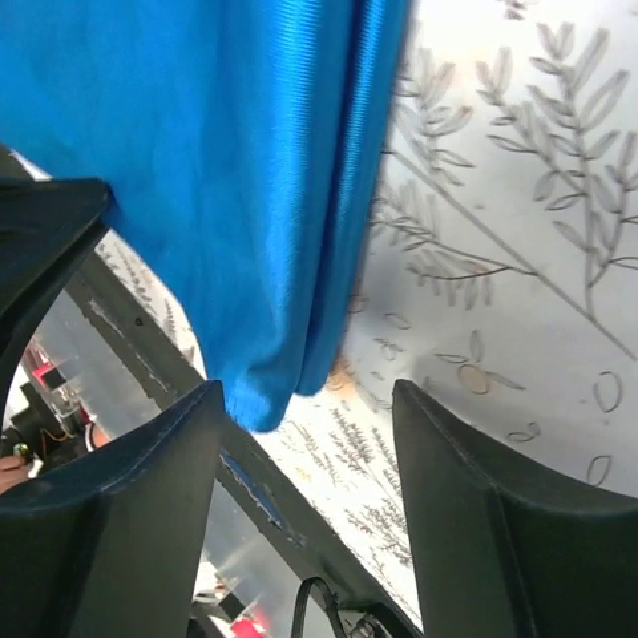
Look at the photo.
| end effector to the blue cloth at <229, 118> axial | 0.051m |
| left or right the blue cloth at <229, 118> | Left |
